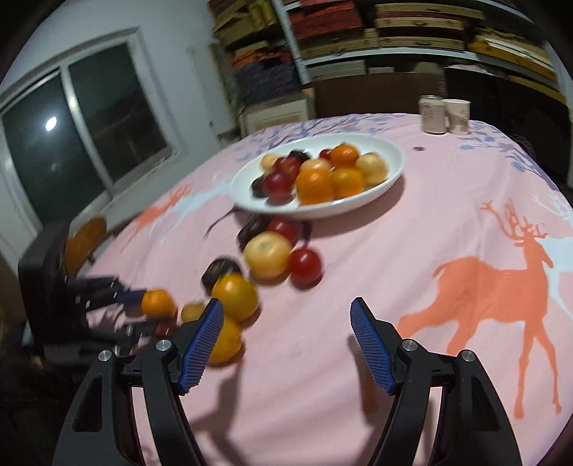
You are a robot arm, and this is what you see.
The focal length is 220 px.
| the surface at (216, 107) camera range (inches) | 56 |
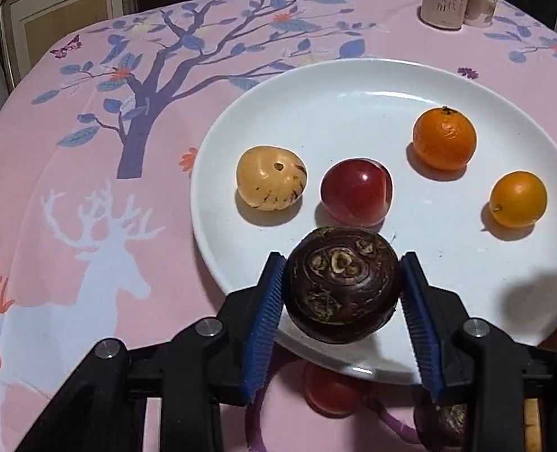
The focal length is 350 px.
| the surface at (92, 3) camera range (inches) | 36 |
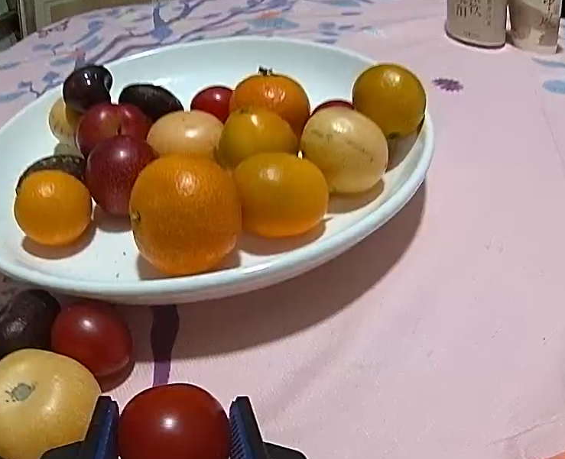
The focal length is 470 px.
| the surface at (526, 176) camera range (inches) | 10 |
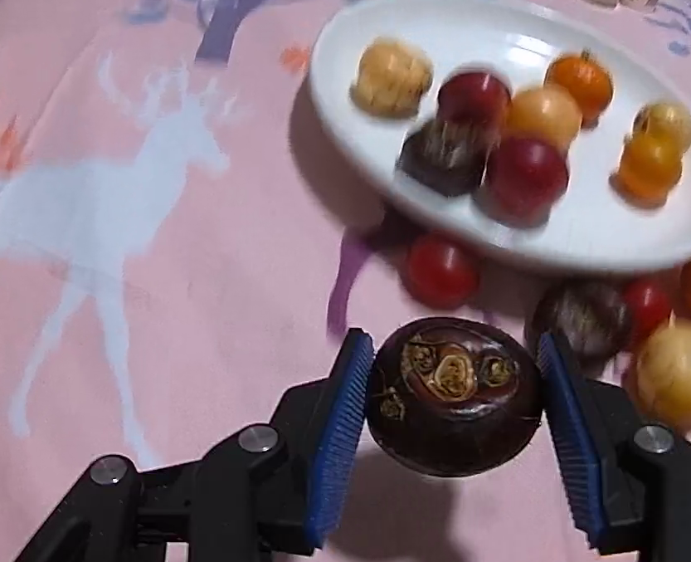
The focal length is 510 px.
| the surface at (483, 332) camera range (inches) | 5 |
